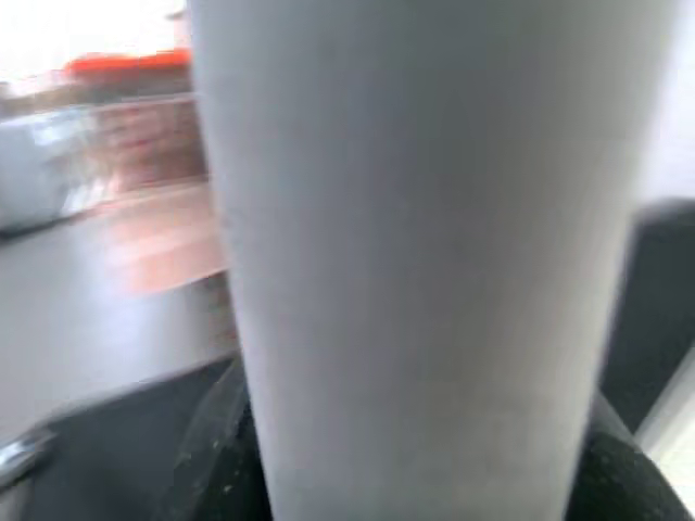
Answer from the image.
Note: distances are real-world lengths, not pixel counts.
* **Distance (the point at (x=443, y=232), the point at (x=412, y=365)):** 1.7 cm.
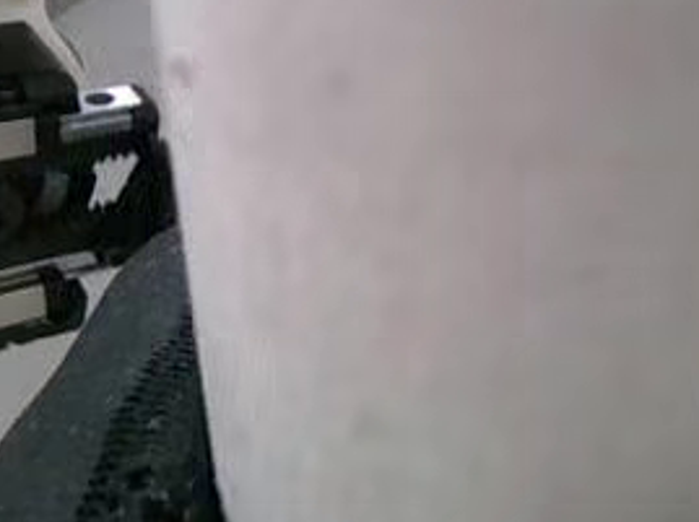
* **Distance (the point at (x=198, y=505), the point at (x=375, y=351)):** 1.7 cm.
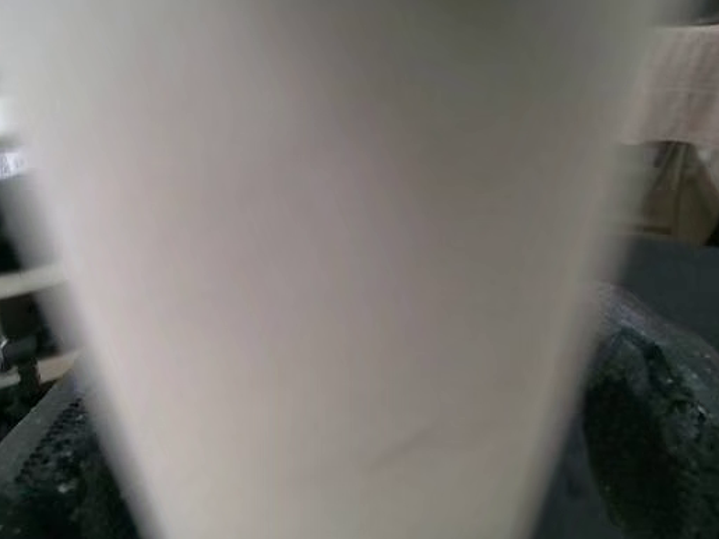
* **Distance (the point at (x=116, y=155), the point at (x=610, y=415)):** 6.8 cm.
